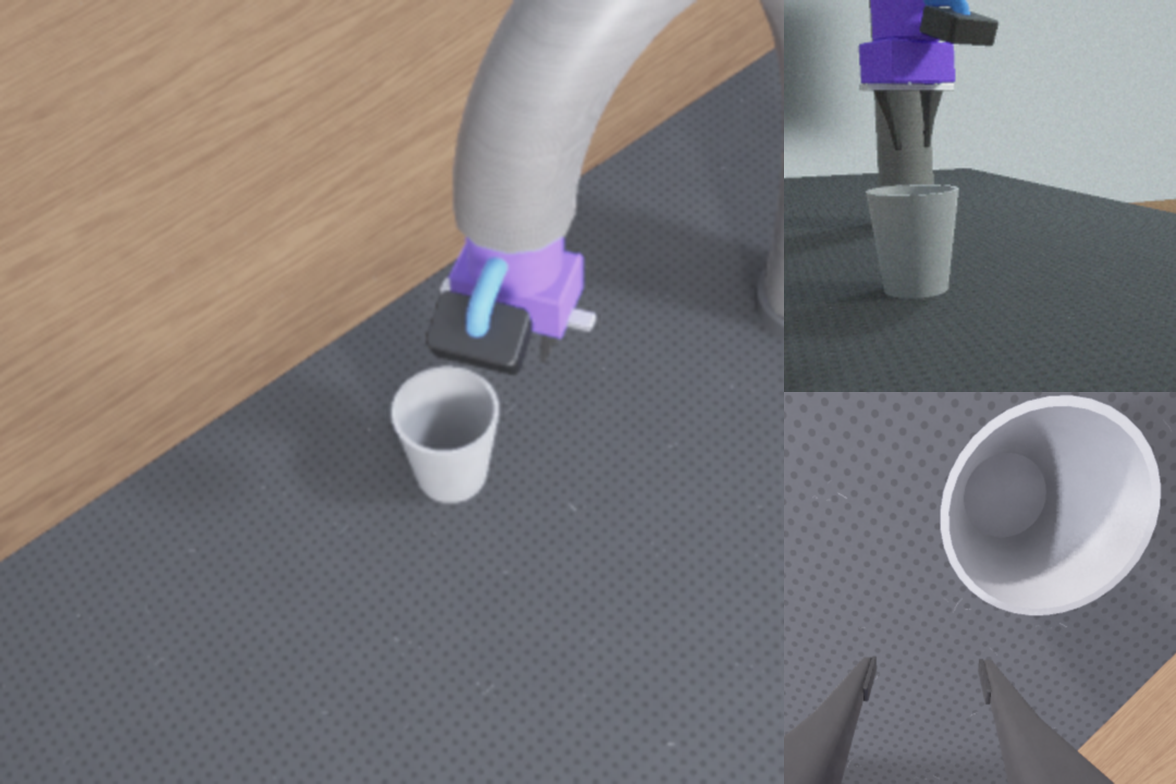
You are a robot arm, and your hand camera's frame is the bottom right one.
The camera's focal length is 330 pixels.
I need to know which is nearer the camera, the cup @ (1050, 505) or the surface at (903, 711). cup @ (1050, 505)
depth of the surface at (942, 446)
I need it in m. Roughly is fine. 0.20
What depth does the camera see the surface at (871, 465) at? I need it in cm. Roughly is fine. 20
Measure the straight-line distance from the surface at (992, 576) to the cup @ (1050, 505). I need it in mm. 74
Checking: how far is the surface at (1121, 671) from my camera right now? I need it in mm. 271
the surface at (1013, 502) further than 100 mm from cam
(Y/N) Y.
